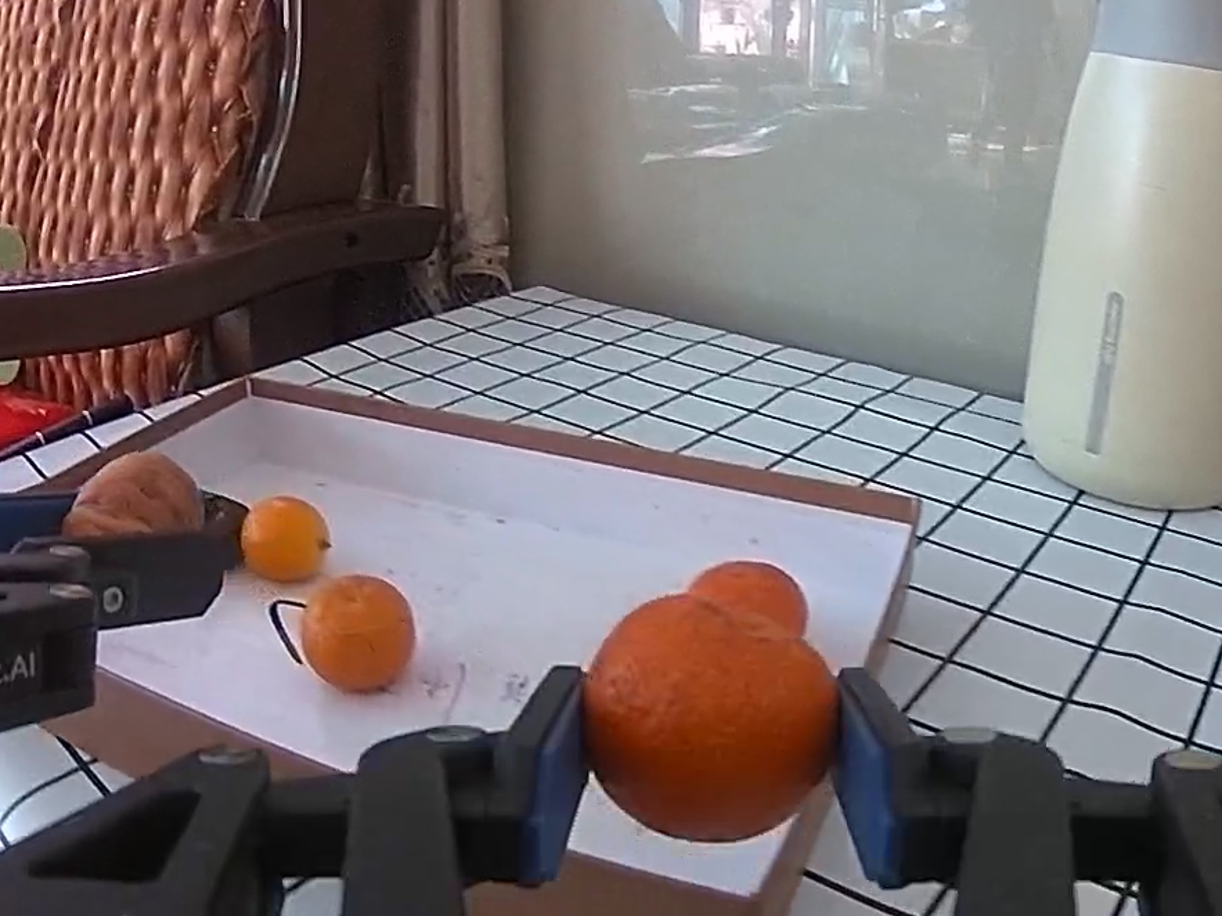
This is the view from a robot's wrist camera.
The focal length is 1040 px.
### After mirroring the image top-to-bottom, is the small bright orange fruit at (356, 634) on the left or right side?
Left.

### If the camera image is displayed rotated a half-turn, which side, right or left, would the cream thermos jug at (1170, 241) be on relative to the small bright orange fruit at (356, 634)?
Left.

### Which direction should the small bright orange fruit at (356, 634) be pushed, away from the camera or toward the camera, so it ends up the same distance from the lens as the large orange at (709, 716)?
Toward the camera.

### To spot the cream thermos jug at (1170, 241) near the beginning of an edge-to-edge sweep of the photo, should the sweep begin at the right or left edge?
Right.

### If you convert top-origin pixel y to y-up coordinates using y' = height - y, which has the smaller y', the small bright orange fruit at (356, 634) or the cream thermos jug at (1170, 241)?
The small bright orange fruit.

